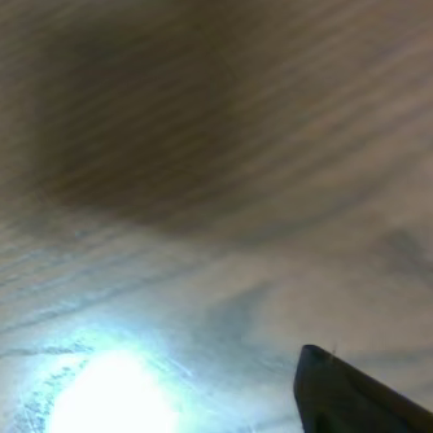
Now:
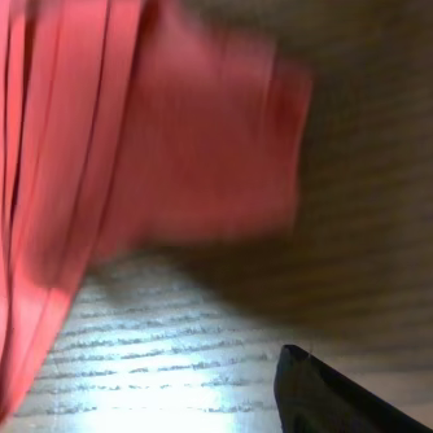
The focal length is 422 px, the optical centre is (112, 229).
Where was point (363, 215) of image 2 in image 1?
[114, 118]
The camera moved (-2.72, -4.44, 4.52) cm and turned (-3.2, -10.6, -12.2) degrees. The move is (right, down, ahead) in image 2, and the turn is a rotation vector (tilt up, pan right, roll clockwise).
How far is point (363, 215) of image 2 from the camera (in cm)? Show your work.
In image 1: (114, 118)
Lens distortion: small
Without the rotation = (114, 118) rotated by (3.2, 10.6, 12.2) degrees = (220, 101)
Parallax in x = 220 - 363 = -143 px
Pixels from centre = 220 - 112 = 108 px
Depth = (focal length * move right - pixels from centre * move ahead) / parallax = (422 * (-2.72) - 108 * 4.52) / (-143) = (-1147.84 - 488.16) / (-143) = -1636 / (-143) = 11.4 cm
